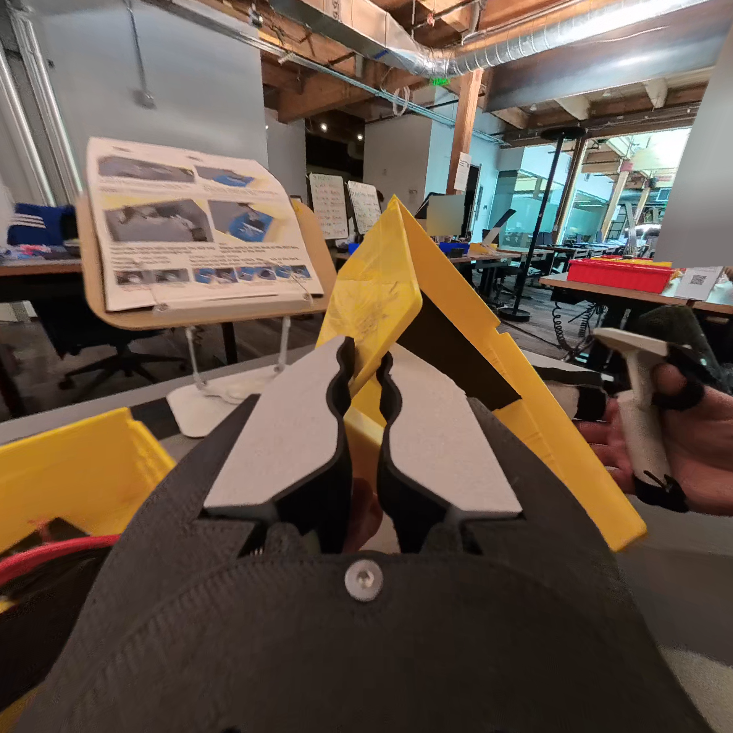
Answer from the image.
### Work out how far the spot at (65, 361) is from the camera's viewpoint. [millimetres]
About 2175mm from the camera.

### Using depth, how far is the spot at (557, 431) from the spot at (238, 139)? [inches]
Estimated: 202.5in.

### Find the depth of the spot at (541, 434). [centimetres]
Estimated at 26.9cm.

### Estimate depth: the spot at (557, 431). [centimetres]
I'd estimate 26.0cm.

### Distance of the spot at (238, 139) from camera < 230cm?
no

